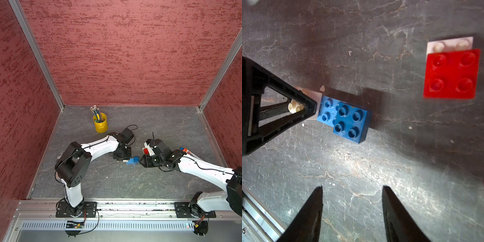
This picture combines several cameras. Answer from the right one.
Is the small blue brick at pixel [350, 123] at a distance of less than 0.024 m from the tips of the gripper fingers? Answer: No
